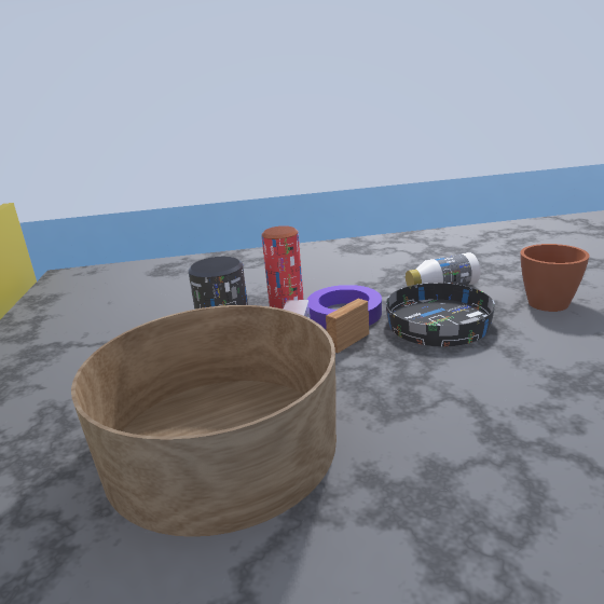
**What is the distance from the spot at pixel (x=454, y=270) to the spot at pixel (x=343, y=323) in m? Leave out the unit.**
0.244

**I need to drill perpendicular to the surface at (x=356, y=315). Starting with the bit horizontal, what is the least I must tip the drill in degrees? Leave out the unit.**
1

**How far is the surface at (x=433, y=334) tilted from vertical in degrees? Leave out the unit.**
7

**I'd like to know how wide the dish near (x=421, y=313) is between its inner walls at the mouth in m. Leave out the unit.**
0.144

